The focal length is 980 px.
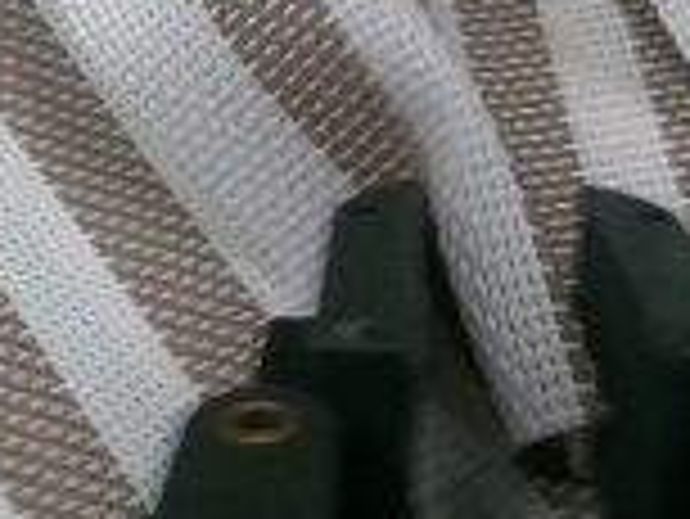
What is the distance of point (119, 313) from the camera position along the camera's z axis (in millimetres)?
111

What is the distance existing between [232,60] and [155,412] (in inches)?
1.68

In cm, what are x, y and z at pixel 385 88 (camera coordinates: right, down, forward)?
(0.5, -2.0, 11.3)

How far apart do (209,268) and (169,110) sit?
21 mm

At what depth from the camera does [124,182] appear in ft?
0.400

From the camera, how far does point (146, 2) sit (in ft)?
0.399

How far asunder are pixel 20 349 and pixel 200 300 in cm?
2.0

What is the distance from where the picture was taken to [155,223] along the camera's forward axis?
0.393 feet

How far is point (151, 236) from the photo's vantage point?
0.119 m

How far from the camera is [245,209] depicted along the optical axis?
11.9cm

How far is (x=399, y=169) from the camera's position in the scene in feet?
0.376

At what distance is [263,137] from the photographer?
0.388 ft

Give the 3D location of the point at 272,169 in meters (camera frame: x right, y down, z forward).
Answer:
(-0.009, -0.011, 0.118)

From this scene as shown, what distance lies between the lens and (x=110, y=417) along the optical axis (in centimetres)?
10.2

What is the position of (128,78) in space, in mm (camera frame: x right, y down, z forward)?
(-27, -22, 122)
